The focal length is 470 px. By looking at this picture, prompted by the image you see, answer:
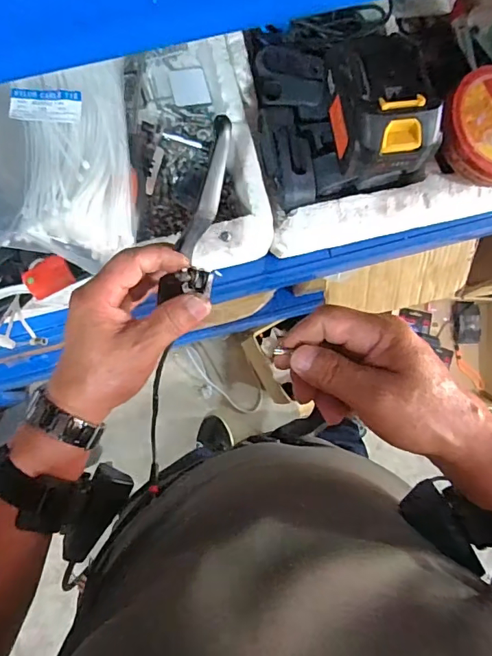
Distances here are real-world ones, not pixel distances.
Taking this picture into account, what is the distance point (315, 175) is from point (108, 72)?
0.213 m

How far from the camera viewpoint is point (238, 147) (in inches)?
17.41

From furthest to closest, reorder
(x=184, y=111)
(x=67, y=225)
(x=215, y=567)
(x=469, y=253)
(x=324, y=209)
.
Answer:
1. (x=469, y=253)
2. (x=184, y=111)
3. (x=324, y=209)
4. (x=67, y=225)
5. (x=215, y=567)

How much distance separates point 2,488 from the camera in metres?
0.303

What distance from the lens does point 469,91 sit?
416 mm

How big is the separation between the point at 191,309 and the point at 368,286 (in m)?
0.385

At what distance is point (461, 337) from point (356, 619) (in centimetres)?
128.3

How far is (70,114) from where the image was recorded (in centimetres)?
41.3

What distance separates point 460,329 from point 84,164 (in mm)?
1224

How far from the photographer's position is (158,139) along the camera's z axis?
0.473m

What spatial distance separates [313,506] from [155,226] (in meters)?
0.302

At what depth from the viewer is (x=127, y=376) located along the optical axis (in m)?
0.320

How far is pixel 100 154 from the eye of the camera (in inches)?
16.49

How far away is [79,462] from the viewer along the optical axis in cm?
32.7

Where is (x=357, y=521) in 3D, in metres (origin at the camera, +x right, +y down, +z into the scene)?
(0.074, 0.128, 0.304)

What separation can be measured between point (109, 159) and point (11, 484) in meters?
0.281

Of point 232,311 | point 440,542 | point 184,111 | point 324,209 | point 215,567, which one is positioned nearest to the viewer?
point 215,567

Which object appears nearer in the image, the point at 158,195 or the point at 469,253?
the point at 158,195

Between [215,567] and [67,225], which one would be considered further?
[67,225]

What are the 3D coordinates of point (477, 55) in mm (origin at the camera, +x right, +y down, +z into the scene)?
(226, -265, 472)

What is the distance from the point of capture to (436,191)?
44.0 cm

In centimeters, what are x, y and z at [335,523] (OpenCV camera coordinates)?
(5.8, 12.7, 29.9)

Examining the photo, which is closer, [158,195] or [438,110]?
[438,110]
